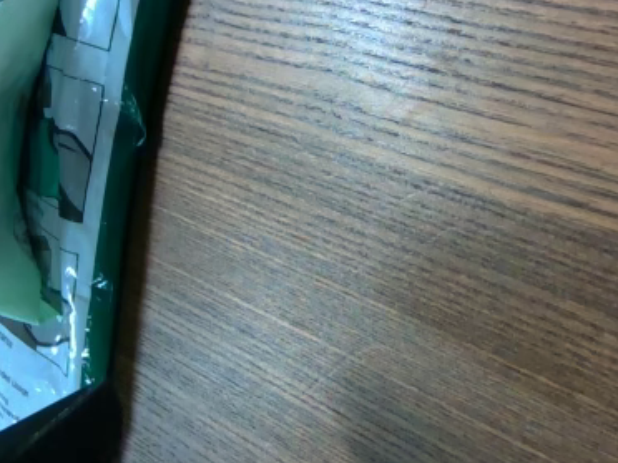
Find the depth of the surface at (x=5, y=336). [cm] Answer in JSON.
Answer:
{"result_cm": 18.7}
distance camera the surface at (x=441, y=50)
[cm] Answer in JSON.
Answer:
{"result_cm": 10.7}
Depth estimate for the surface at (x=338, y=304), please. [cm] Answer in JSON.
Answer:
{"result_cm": 12.7}
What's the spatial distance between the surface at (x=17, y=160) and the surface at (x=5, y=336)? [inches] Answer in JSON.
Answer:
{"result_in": 2.4}
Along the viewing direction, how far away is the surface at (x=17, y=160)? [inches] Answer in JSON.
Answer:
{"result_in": 6.4}
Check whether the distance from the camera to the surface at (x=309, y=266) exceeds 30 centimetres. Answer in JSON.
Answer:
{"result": false}
